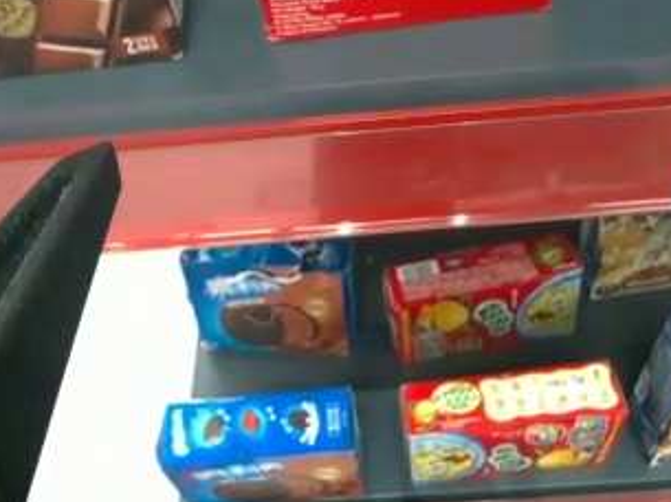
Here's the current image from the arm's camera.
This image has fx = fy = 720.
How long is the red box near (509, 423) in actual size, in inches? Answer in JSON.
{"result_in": 6}
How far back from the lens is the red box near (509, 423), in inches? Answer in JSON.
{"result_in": 20}
